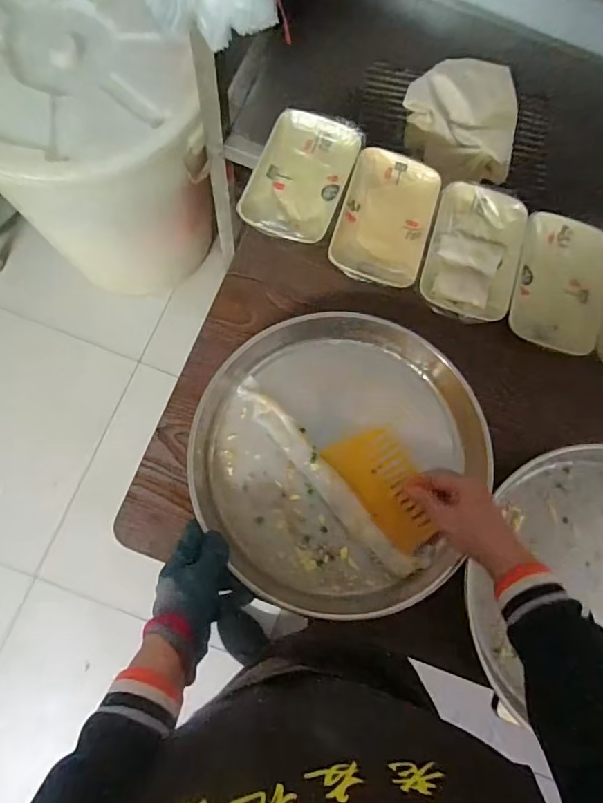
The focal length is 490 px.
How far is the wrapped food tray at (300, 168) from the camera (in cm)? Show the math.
Edges: (325, 116), (273, 237)
Physical size ≈ 17.7 cm
Size in the image = √((325 − 273)² + (237 − 116)²) = 132 px
Depth = focal length × physical size ÷ size in the image = 490 × 17.7 ÷ 132 = 65.7 cm
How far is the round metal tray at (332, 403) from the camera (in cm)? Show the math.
Edges: (340, 312), (340, 620)
Physical size ≈ 37.9 cm
Size in the image = 620 − 312 = 308 px
Depth = focal length × physical size ÷ size in the image = 490 × 37.9 ÷ 308 = 60.3 cm
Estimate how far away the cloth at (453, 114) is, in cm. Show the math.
Edges: (460, 58), (460, 181)
Physical size ≈ 20.8 cm
Size in the image = 181 − 58 = 123 px
Depth = focal length × physical size ÷ size in the image = 490 × 20.8 ÷ 123 = 82.9 cm
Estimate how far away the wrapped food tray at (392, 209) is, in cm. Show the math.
Edges: (404, 156), (367, 281)
Physical size ≈ 17.8 cm
Size in the image = √((404 − 367)² + (281 − 156)²) = 130 px
Depth = focal length × physical size ÷ size in the image = 490 × 17.8 ÷ 130 = 67.1 cm
